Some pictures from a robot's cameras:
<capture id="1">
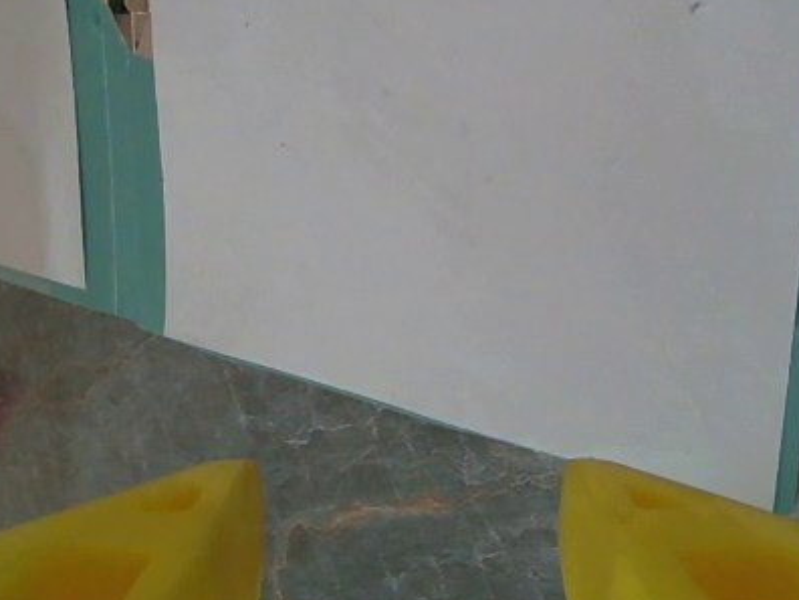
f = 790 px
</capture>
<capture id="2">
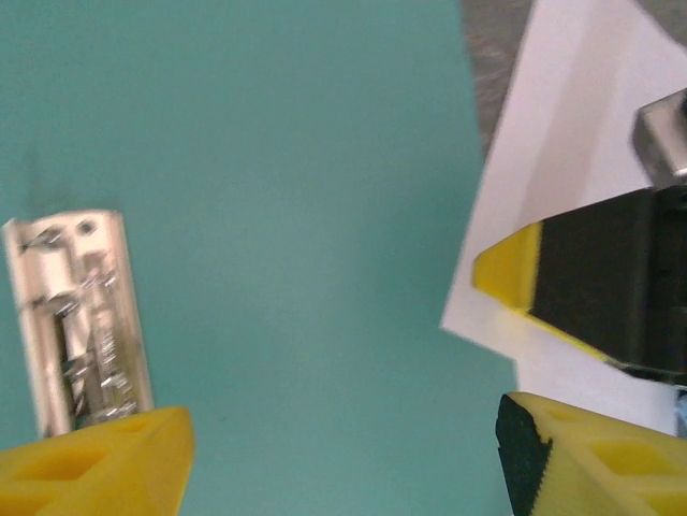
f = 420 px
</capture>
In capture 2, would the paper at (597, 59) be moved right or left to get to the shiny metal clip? left
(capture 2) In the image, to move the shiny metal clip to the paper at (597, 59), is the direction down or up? up
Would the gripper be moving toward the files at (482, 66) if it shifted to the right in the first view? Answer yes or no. yes
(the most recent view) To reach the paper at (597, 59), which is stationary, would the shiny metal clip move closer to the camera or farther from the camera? farther
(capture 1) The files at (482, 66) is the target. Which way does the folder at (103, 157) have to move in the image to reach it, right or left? right
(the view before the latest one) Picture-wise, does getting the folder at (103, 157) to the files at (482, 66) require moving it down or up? up
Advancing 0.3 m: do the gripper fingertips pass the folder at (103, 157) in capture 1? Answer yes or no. yes
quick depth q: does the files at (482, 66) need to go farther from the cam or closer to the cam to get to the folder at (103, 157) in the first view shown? farther
